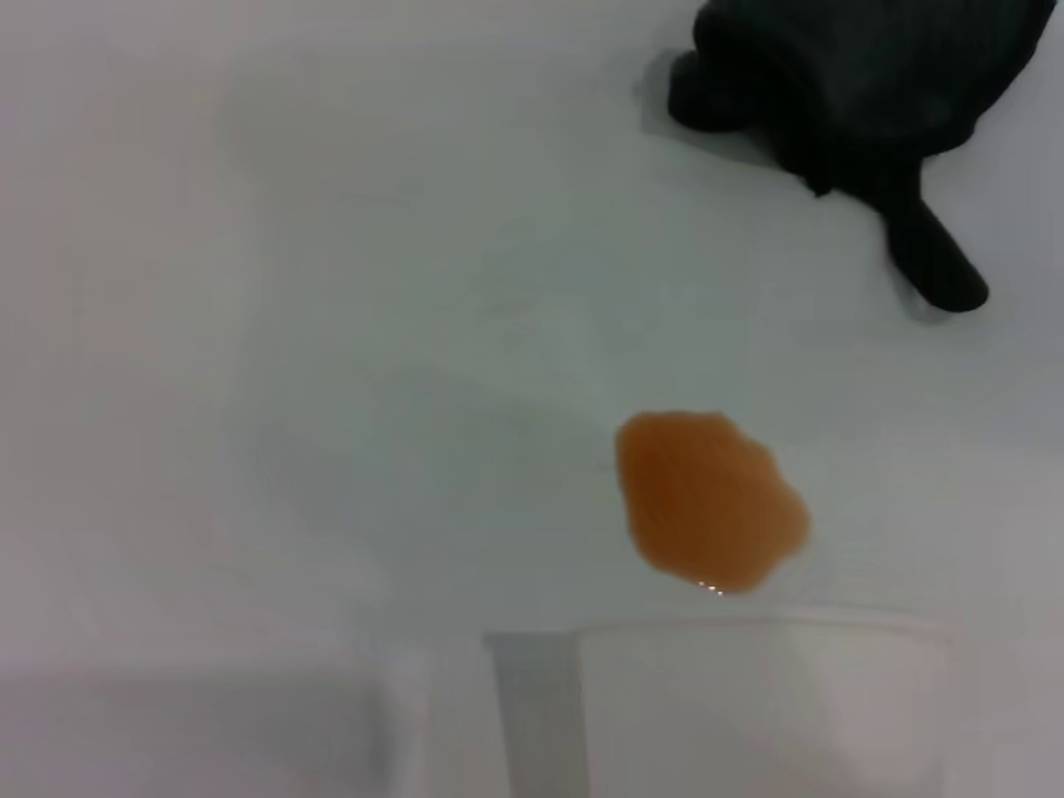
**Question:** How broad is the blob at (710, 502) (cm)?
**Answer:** ~5.0 centimeters

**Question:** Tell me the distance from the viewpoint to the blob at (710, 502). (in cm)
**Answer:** ~25.0 centimeters

